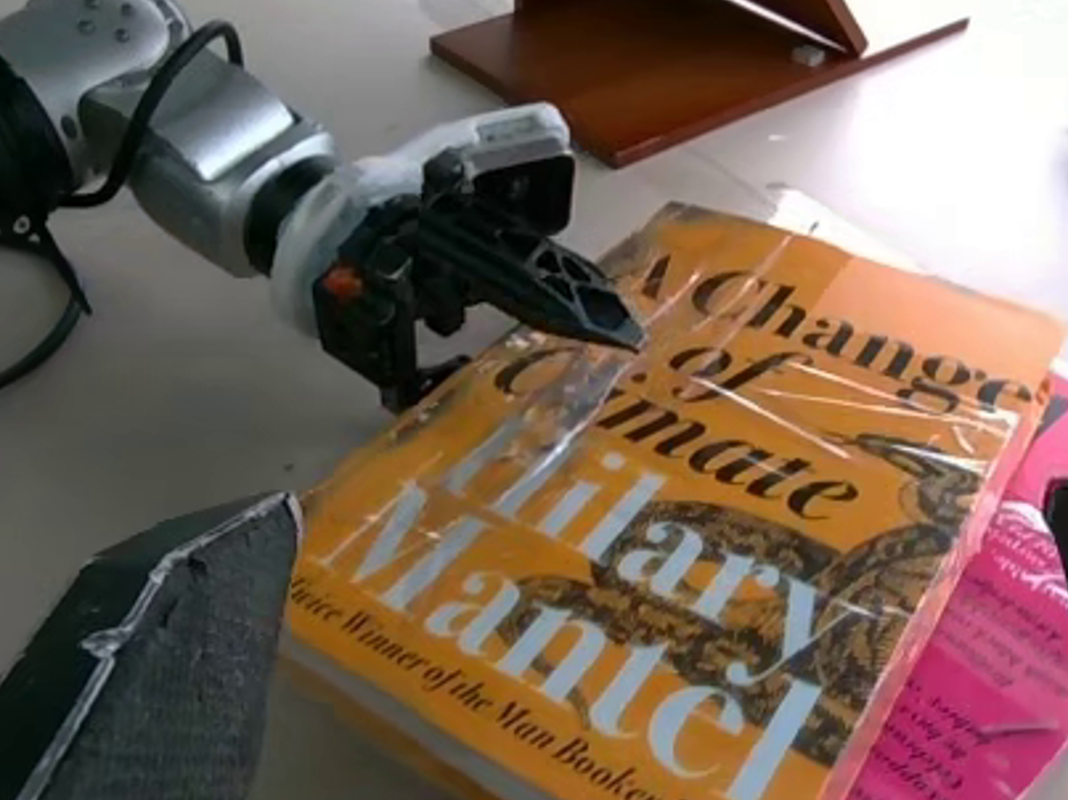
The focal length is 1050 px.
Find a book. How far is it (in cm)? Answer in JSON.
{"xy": [632, 592], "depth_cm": 25.9}
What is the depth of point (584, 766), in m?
0.222
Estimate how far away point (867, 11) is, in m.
0.642
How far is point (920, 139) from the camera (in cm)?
53.8
